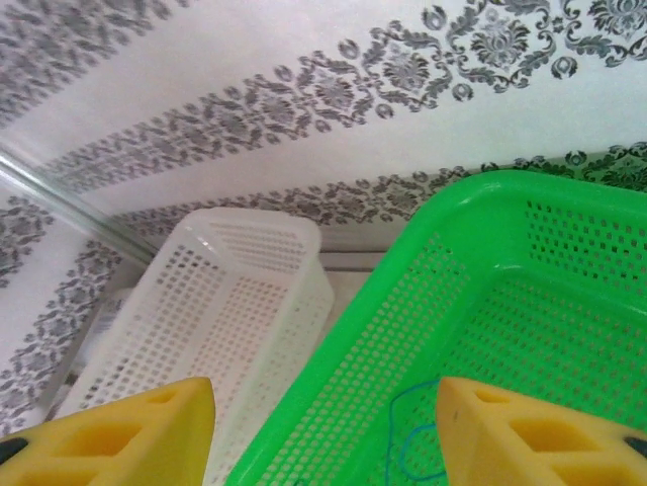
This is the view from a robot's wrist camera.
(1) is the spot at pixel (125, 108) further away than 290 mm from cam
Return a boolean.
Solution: true
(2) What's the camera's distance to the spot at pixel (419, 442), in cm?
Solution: The depth is 32.5 cm.
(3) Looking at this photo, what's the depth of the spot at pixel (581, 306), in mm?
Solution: The camera is 313 mm from the spot at pixel (581, 306).
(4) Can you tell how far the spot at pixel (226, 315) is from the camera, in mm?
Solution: Estimated at 537 mm.
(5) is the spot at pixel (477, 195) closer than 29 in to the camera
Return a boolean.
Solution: true
